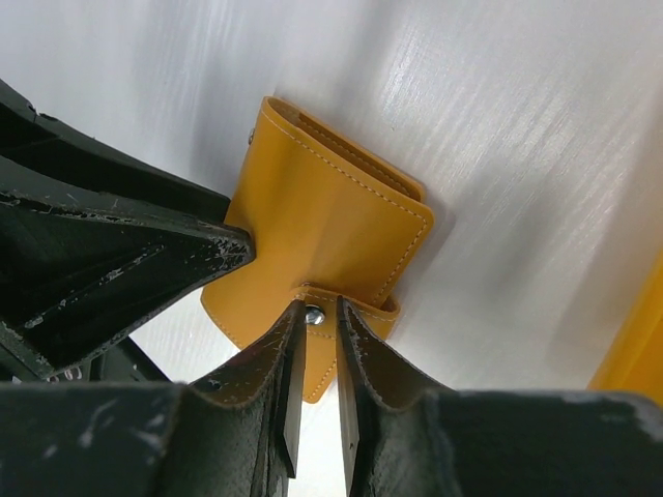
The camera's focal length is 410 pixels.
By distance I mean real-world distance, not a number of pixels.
**Question:** how far away is the spot at pixel column 186, row 191 from the spot at pixel column 449, row 167
Reply in plain English.
**Answer:** ~0.105 m

**Question:** the depth at the spot at pixel column 606, row 99? Reply in plain English.
**Answer:** 0.106 m from the camera.

**Question:** Check whether the distance from the camera to the spot at pixel column 310, row 225 exceeds 0.08 m.
**Answer:** yes

**Question:** Depth of the spot at pixel column 203, row 259 from the viewer? Reply in plain English.
**Answer:** Roughly 0.155 m from the viewpoint.

**Question:** So how far away from us is the spot at pixel column 186, row 191 in this picture? Reply in plain English.
**Answer:** Roughly 0.169 m.

**Question:** What's the depth of the spot at pixel column 567, row 282 in this frame? Reply in plain English.
**Answer:** That's 0.122 m.

**Question:** Does the camera see the spot at pixel column 449, row 167 from a shorter distance than the spot at pixel column 218, row 104?
**Answer:** yes

